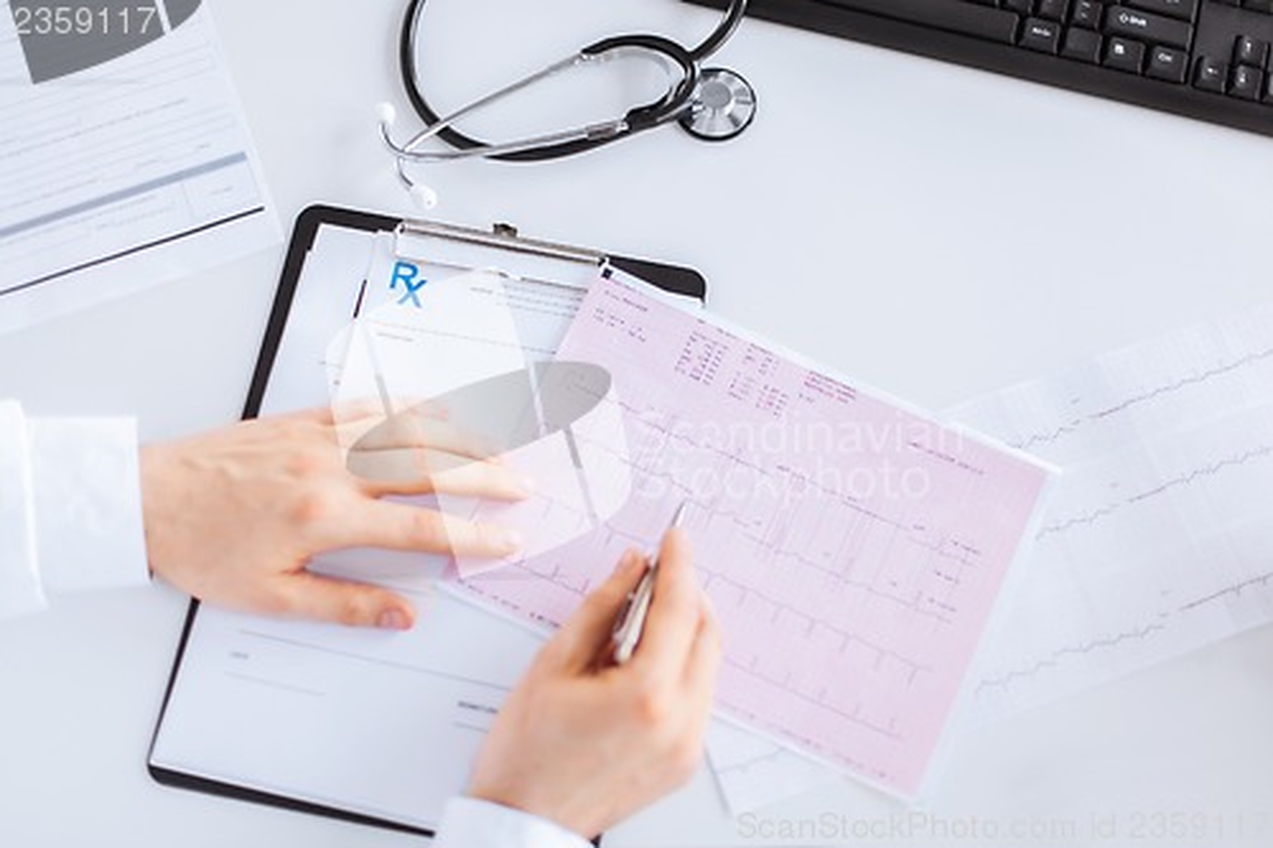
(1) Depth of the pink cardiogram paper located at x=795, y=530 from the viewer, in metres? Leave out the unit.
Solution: 1.076
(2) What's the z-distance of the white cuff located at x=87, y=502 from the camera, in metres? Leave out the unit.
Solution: 1.072
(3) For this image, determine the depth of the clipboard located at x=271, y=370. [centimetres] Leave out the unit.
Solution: 111.6
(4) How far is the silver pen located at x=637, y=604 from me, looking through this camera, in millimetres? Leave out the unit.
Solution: 994
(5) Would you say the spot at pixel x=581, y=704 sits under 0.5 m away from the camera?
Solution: No.
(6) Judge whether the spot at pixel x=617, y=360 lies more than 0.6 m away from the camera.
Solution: Yes.
